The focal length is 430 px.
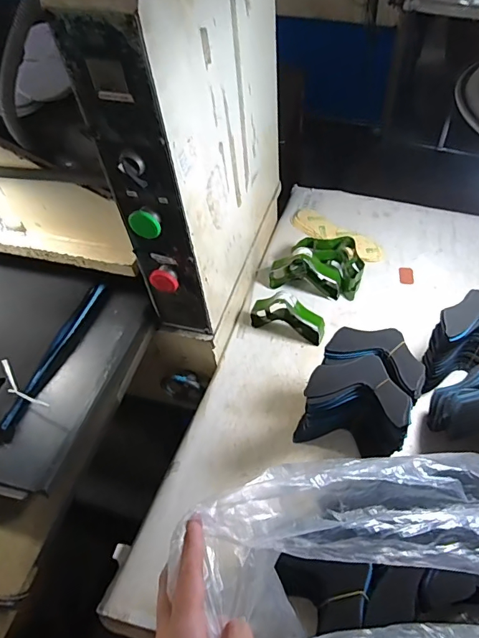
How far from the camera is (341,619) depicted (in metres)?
0.526

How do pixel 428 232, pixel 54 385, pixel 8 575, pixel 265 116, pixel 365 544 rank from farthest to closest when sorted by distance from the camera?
1. pixel 428 232
2. pixel 265 116
3. pixel 54 385
4. pixel 8 575
5. pixel 365 544

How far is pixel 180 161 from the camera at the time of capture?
51.5 centimetres

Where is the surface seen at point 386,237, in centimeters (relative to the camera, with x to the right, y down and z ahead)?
(36.1, -20.0, 101.5)

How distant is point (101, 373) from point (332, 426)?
1.188ft

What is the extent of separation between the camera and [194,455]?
72.3 cm

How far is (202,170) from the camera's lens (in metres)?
0.582

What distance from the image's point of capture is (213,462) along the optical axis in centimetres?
71.5

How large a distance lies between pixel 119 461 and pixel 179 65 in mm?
997

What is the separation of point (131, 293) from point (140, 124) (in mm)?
336

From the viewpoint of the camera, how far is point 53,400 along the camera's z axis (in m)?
0.650

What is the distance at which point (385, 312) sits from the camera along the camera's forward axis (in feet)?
2.952

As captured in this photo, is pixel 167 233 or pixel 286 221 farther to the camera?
pixel 286 221

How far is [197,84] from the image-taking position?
1.711 ft

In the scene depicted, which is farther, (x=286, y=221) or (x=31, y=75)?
(x=286, y=221)

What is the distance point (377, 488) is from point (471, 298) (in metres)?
0.431

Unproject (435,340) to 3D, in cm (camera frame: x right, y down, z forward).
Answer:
(32.7, 3.5, 68.3)

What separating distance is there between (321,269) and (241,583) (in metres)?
0.647

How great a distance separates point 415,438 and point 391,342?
0.183 metres

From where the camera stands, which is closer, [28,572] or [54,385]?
[28,572]

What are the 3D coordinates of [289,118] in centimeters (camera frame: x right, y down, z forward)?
(22.4, -85.9, 182.7)

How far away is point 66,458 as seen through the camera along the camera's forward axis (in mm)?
605

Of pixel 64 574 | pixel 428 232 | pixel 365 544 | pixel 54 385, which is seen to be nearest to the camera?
pixel 365 544
